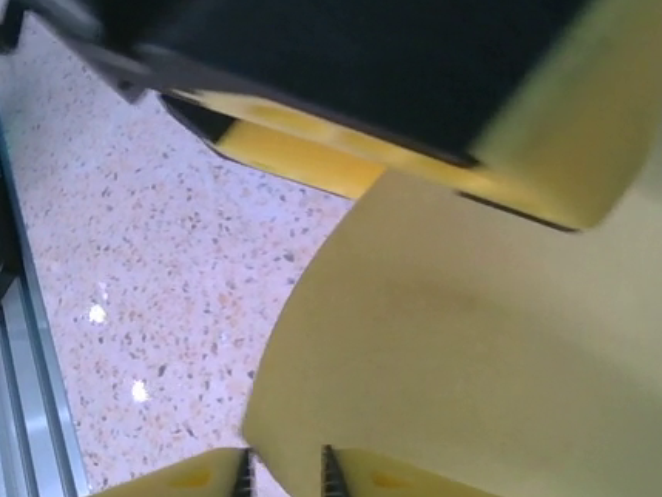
* **the spot at pixel (494, 176) depth estimate (centimetres):** 7.1
* **real distance the spot at pixel (74, 215) to the spot at pixel (431, 400) (centimetres):** 21.7
* **the spot at pixel (564, 263) distance from viewpoint (centimetres):** 13.7
* **the spot at pixel (74, 215) farther than the spot at pixel (479, 446) by (centimetres):** 15.3
* **the spot at pixel (479, 446) ↔ the spot at pixel (639, 227) distance (centimetres):** 5.9
* **the spot at pixel (431, 400) depth (centimetres):** 14.9
* **distance the spot at pixel (494, 176) to the spot at pixel (222, 321) (centimetres):** 15.1
* **viewer distance to the spot at pixel (639, 227) (centimetres):** 13.1
